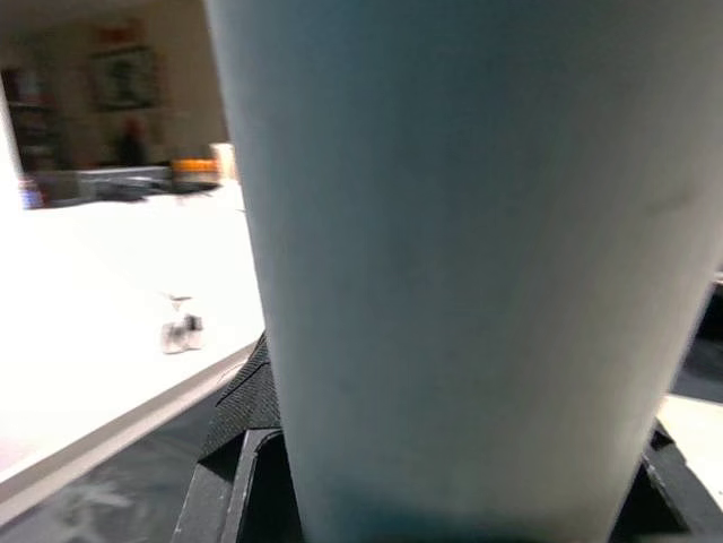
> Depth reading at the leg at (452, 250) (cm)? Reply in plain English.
The leg at (452, 250) has a depth from the camera of 4.1 cm.
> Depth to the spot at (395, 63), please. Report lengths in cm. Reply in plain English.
The z-distance from the camera to the spot at (395, 63) is 3.6 cm.
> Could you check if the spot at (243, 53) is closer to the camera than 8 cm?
yep
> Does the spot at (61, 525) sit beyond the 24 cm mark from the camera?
yep
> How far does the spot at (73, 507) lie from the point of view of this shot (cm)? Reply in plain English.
The photo places the spot at (73, 507) at a depth of 46.3 cm.
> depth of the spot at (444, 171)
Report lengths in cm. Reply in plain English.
The distance between the camera and the spot at (444, 171) comes out to 3.9 cm.
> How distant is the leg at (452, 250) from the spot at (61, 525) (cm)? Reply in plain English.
A straight line from the spot at (61, 525) to the leg at (452, 250) would be 55.9 cm long.
